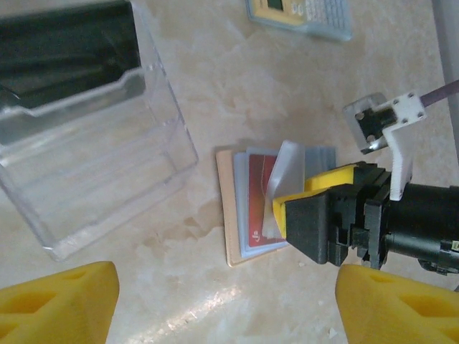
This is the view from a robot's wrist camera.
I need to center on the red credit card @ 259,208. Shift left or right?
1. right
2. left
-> 1
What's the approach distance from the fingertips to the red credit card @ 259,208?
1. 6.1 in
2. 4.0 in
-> 1
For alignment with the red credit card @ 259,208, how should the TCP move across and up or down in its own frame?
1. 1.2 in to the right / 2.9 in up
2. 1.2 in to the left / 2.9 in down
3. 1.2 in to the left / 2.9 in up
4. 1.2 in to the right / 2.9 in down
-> 4
